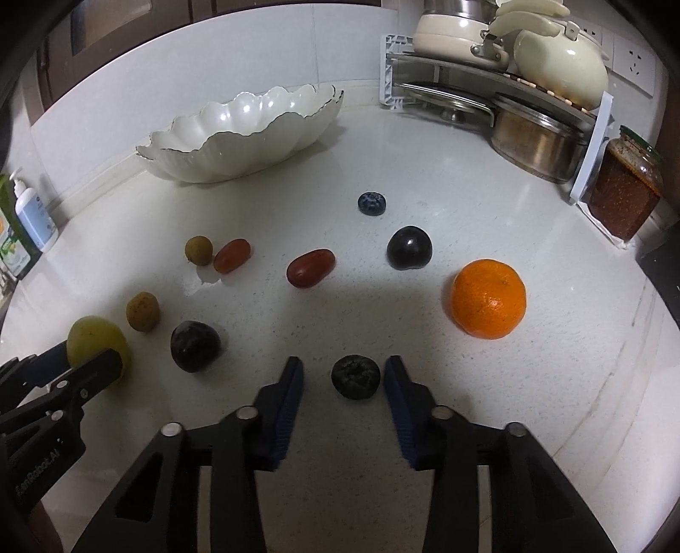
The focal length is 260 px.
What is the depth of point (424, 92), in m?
0.313
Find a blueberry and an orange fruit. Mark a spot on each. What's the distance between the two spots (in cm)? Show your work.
Blueberry: at (355, 375), depth ~ 11.5 cm
Orange fruit: at (487, 302), depth ~ 11.6 cm
Offset across the image ~ 7.4 cm
Depth offset = 11.6 - 11.5 = 0.1 cm
Total distance = sqrt(offset across the image**2 + depth offset**2) = sqrt(7.4**2 + 0.1**2) = 7.4 cm
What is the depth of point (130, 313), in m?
0.131
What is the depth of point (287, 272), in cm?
16.0
